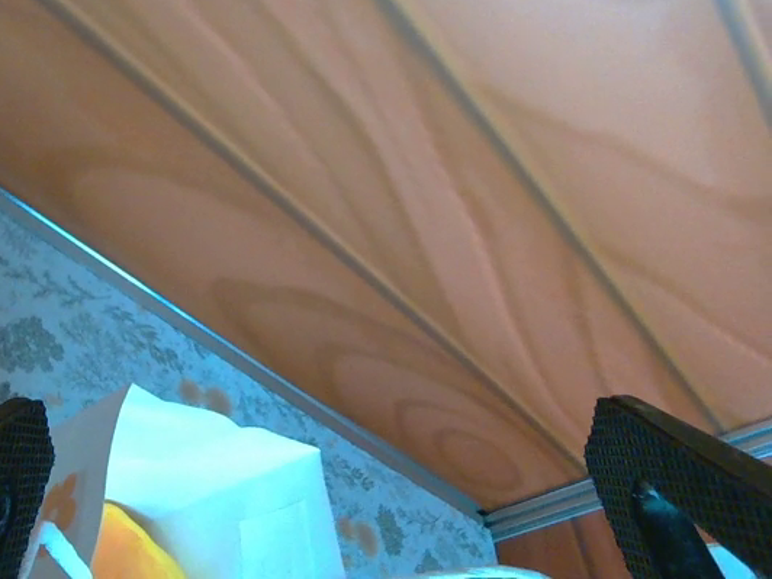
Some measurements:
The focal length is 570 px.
Prompt: After going 0.3m forward, am I still short of the paper bag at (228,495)? Yes or no?
Response: No

Prompt: left or right of the jaws: the paper bag
Response: Left

Prompt: To get the paper bag straight ahead of the gripper, up or down in its camera view?
Response: Down

